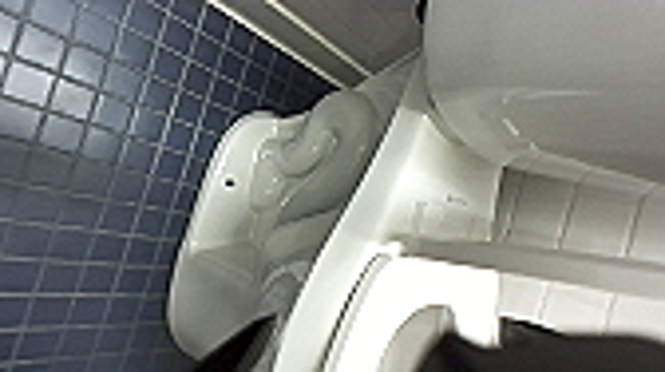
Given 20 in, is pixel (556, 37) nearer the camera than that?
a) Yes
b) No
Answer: a)
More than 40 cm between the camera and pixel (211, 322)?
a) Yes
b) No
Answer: a)
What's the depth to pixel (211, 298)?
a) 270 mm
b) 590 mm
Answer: b)
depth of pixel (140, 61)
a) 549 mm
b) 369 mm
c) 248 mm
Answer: a)
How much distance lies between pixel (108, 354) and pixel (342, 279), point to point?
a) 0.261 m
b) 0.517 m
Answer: b)
